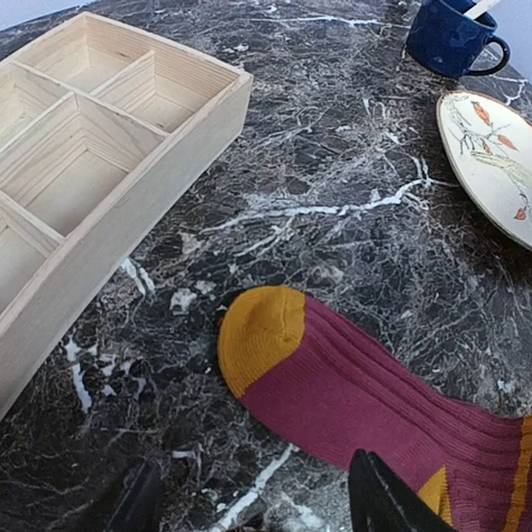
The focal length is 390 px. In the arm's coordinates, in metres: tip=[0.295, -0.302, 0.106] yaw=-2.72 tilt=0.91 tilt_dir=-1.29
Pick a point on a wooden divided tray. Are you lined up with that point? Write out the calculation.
Wooden divided tray: pixel (35, 180)
Spot straight below the gripper: (219, 464)
Gap right in the image ≈ -0.120 m
Gap up in the image ≈ 0.153 m
Image right, in the arm's axes = (cos(yaw), sin(yaw)) = (cos(-2.72), sin(-2.72)) = (-0.912, -0.409)
Image up, in the arm's axes = (-sin(yaw), cos(yaw)) = (0.409, -0.912)
Move = gap right × image right + gap up × image up = -0.120 × (-0.912, -0.409) + 0.153 × (0.409, -0.912) = (0.172, -0.090) m
Goal = tip + move = (0.295, -0.302) + (0.172, -0.090) = (0.467, -0.392) m
Distance to move = √(0.172² + (-0.090)²) = 0.194 m
Lined up (within 0.02 m)? 0.194 ≥ 0.02, so no
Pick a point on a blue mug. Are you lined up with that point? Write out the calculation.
Blue mug: pixel (447, 39)
Spot straight below the gripper: (219, 464)
Gap right in the image ≈ 0.230 m
Gap up in the image ≈ 0.375 m
Image right, in the arm's axes = (cos(yaw), sin(yaw)) = (cos(-2.72), sin(-2.72)) = (-0.912, -0.409)
Image up, in the arm's axes = (-sin(yaw), cos(yaw)) = (0.409, -0.912)
Move = gap right × image right + gap up × image up = 0.230 × (-0.912, -0.409) + 0.375 × (0.409, -0.912) = (-0.056, -0.436) m
Goal = tip + move = (0.295, -0.302) + (-0.056, -0.436) = (0.239, -0.738) m
Distance to move = √((-0.056)² + (-0.436)²) = 0.440 m
Lined up (within 0.02 m)? 0.440 ≥ 0.02, so no
